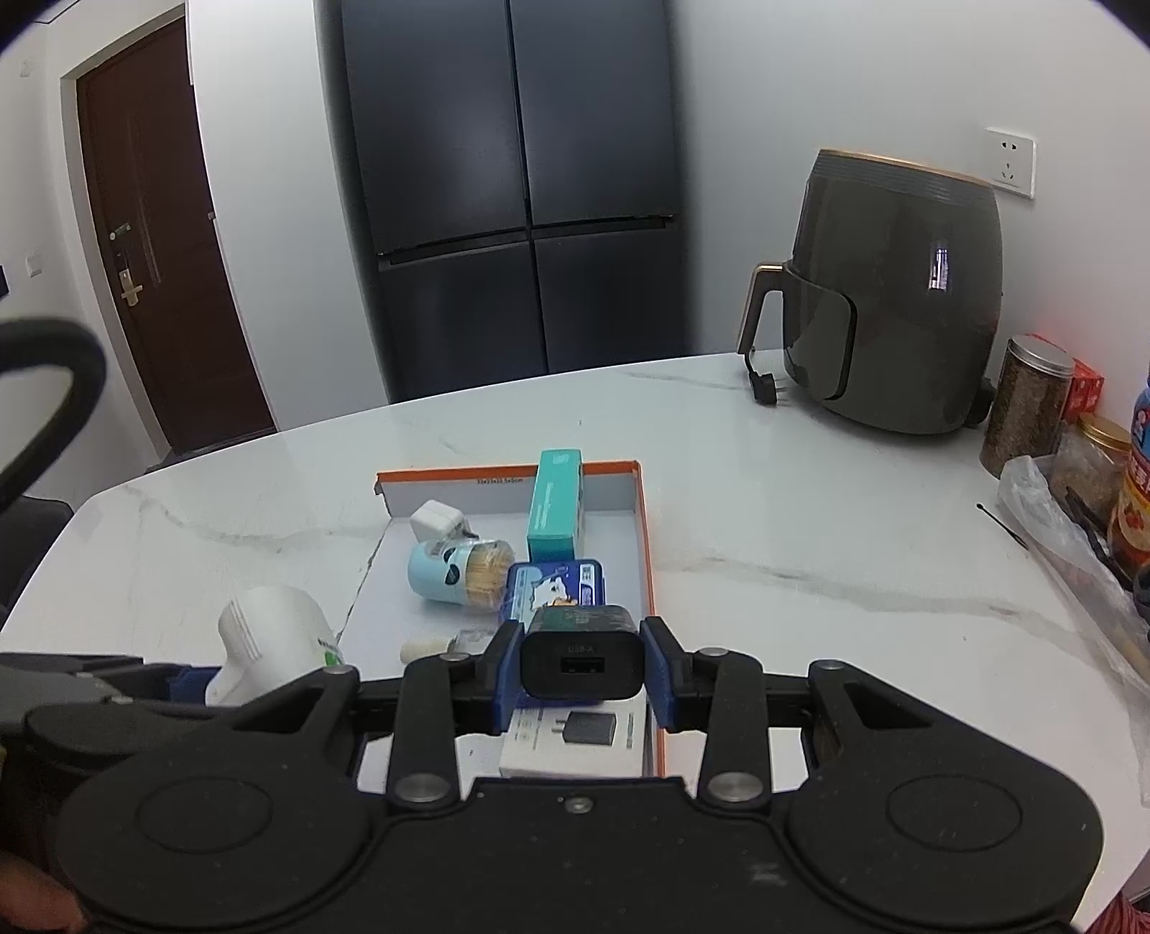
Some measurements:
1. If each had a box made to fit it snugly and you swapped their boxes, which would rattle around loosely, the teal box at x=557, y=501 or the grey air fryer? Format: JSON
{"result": "the teal box"}
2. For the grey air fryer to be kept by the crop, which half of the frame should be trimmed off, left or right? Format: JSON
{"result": "left"}
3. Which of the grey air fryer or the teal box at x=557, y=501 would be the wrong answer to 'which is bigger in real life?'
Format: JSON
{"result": "the teal box"}
